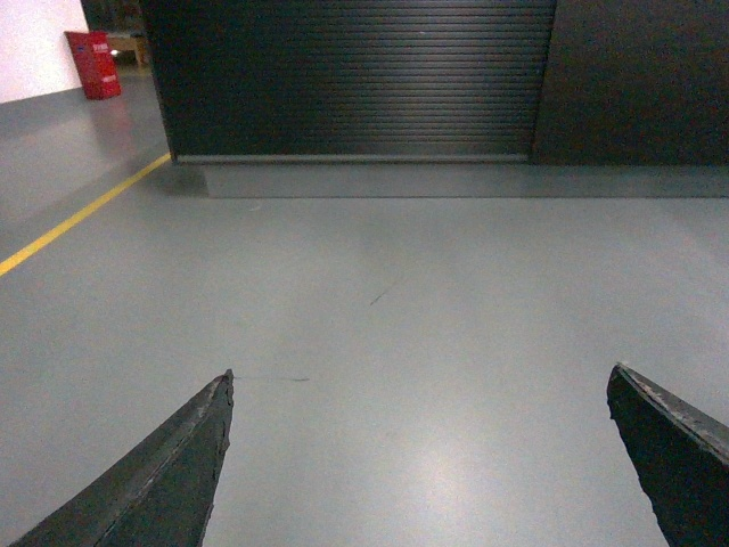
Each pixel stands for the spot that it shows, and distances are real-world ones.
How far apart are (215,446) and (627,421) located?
0.264 feet

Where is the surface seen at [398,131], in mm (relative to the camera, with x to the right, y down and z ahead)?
(87, -520, 1580)

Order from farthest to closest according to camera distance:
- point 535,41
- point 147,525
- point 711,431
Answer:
point 535,41 > point 711,431 > point 147,525

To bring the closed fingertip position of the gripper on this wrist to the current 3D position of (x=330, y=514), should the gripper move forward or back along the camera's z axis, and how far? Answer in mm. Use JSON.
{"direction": "forward", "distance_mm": 585}

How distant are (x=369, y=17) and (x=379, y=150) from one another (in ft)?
1.35

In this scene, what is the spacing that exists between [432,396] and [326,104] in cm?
108.7

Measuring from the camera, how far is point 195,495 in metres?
0.08

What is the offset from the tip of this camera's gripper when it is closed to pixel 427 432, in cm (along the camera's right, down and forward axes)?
(8.9, 24.6, 71.5)

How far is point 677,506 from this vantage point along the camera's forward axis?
0.08 m

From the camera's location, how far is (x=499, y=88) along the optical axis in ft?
4.94

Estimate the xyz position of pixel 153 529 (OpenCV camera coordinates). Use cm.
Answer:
(-3.4, 3.8, 7.0)

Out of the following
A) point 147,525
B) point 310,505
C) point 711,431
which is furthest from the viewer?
point 310,505

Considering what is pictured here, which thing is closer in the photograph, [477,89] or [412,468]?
[412,468]

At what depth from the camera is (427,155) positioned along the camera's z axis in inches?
63.64

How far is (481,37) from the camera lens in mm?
1434

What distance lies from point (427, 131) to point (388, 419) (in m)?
1.08

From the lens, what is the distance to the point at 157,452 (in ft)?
0.25

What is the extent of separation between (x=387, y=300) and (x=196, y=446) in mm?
1104

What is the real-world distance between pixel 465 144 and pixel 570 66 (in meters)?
0.40

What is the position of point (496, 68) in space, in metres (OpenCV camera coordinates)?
(0.399, -0.691, 1.478)

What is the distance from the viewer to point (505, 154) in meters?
1.61

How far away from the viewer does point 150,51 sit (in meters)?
1.39

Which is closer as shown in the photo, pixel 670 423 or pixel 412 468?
pixel 670 423

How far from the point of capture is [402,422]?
2.750ft

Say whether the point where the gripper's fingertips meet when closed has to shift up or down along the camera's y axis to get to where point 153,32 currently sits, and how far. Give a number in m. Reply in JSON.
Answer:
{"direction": "up", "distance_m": 0.822}

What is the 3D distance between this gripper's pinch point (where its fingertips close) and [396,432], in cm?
75.8

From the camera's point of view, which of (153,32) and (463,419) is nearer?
(463,419)
